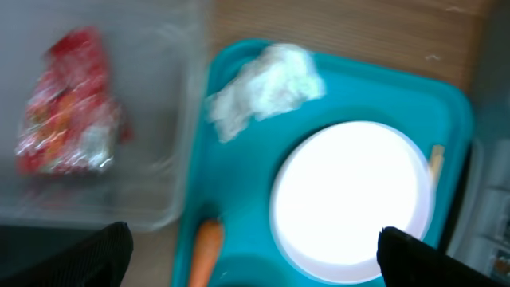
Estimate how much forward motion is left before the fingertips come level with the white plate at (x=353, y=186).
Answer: Approx. 177 mm
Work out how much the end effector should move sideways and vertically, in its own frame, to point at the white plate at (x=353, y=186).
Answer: Right by 114 mm; down by 105 mm
